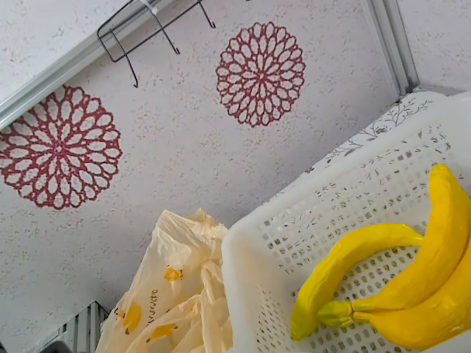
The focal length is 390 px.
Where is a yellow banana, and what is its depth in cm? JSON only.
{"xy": [372, 239], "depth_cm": 47.9}
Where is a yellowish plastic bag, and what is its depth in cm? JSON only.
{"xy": [169, 320], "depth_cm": 49.2}
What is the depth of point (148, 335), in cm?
47.0
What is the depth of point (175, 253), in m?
0.586
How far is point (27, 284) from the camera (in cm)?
74.7
